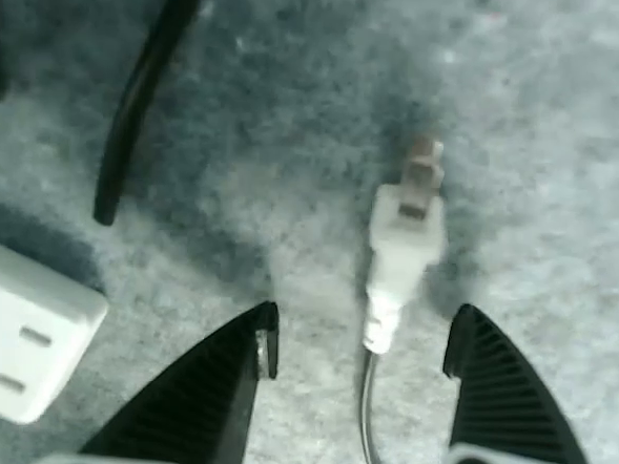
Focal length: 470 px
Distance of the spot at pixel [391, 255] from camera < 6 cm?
Nope
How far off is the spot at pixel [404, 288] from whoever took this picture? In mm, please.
112 mm
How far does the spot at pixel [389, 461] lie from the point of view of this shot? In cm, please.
15.0 cm
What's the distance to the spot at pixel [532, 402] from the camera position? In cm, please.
8.6 cm
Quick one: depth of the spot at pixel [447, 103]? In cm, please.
9.9 cm
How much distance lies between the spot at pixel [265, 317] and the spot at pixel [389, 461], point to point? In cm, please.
7.3 cm
